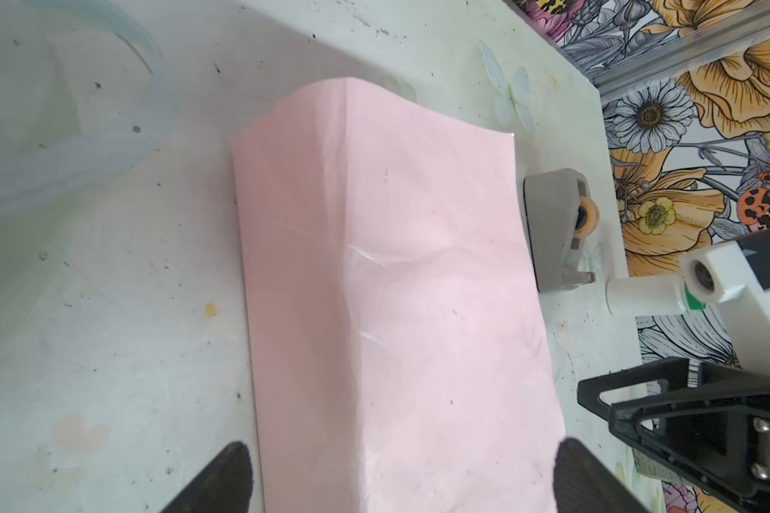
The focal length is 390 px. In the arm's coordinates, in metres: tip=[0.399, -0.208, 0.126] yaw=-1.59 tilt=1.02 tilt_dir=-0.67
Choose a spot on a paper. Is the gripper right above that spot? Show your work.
Paper: at (392, 330)
Spot straight below the gripper: (224, 422)
Error right in the image: about 0.028 m
Error up in the image: about 0.034 m
Image right, in the arm's axes = (cos(yaw), sin(yaw)) = (cos(-1.59), sin(-1.59)) = (-0.019, -1.000)
Image up, in the arm's axes = (-sin(yaw), cos(yaw)) = (1.000, -0.019)
Move = error right * image right + error up * image up = 0.028 * (-0.019, -1.000) + 0.034 * (1.000, -0.019) = (0.033, -0.029) m
Goal = tip + move = (0.399, -0.208) + (0.033, -0.029) = (0.432, -0.237) m
Length of the move = sqrt(0.033^2 + (-0.029)^2) = 0.044 m
Lined up (within 0.02 m)? 0.044 >= 0.02, so no
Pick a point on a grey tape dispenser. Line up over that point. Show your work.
Grey tape dispenser: at (560, 230)
Spot straight below the gripper: (224, 422)
Error right in the image: about 0.297 m
Error up in the image: about 0.140 m
Image right, in the arm's axes = (cos(yaw), sin(yaw)) = (cos(-1.59), sin(-1.59)) = (-0.019, -1.000)
Image up, in the arm's axes = (-sin(yaw), cos(yaw)) = (1.000, -0.019)
Move = error right * image right + error up * image up = 0.297 * (-0.019, -1.000) + 0.140 * (1.000, -0.019) = (0.134, -0.300) m
Goal = tip + move = (0.399, -0.208) + (0.134, -0.300) = (0.533, -0.508) m
Length of the move = sqrt(0.134^2 + (-0.300)^2) = 0.329 m
Lined up before moving (within 0.02 m)? 0.329 >= 0.02, so no
